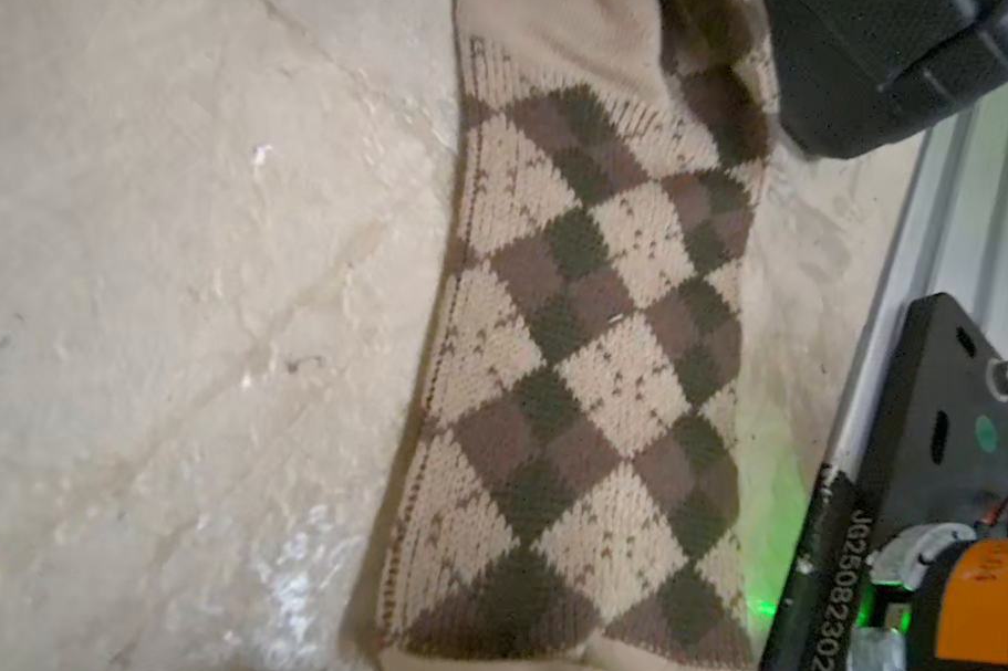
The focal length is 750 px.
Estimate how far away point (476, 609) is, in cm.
12.3
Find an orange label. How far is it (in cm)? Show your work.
Pixel: (974, 636)
Opposite edges: (969, 660), (1000, 540)
Size in pixels = √((1000 - 969)² + (660 - 540)²) = 124 px
Physical size ≈ 2.5 cm
Distance from the camera = focal length × physical size / size in pixels = 750 × 2.5 / 124 = 15.1 cm
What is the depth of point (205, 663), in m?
0.10
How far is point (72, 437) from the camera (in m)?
0.10
